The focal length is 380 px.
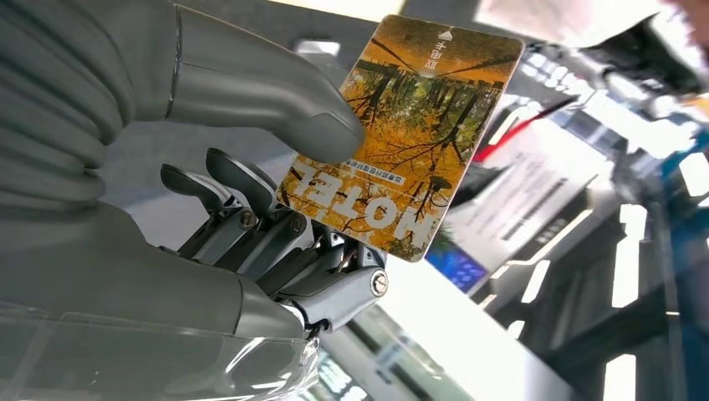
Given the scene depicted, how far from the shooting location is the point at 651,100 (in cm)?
156.3
